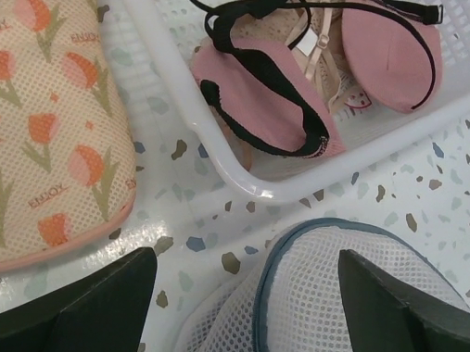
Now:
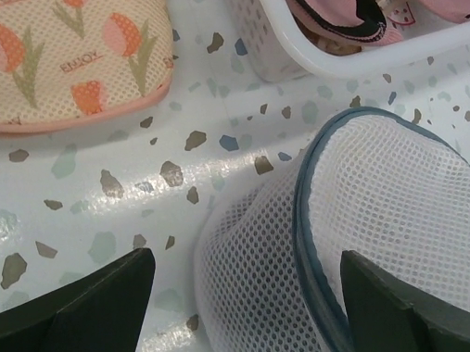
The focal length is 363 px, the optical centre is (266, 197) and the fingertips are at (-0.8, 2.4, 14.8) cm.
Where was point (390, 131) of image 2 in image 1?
[337, 239]
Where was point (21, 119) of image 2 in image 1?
out of view
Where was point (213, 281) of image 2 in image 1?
out of view
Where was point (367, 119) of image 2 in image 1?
[315, 232]
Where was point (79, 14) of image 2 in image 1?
[46, 150]
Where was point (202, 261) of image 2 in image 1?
out of view
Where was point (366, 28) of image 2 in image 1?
[309, 145]
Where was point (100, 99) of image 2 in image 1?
[65, 230]
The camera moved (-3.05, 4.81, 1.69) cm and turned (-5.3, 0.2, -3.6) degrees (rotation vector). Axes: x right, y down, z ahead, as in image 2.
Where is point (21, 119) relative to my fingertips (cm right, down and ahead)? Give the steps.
Same point in image 1: out of view, so can't triangulate
Depth ≈ 18.9 cm
Right of the camera ≈ -12.9 cm
Down from the camera ≈ -4.2 cm
From the fingertips = (right, down, depth) − fingertips = (-12.9, -4.2, 18.9) − (-0.8, 2.4, 14.8) = (-12.1, -6.6, 4.1) cm
If I closed now, would that point be between the fingertips? no
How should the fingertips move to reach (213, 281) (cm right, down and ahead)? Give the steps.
Same point in image 1: out of view, so can't triangulate
Depth ≈ 21.9 cm
Right of the camera = (x − centre x) × depth ÷ focal length = (213 − 266) × 21.9 ÷ 363 = -3.2 cm
Down from the camera = (y − centre y) × depth ÷ focal length = (281 − 197) × 21.9 ÷ 363 = 5.1 cm
From the fingertips = (right, down, depth) − fingertips = (-3.2, 5.1, 21.9) − (-0.8, 2.4, 14.8) = (-2.4, 2.7, 7.1) cm
If I closed now, would that point be between the fingertips? no
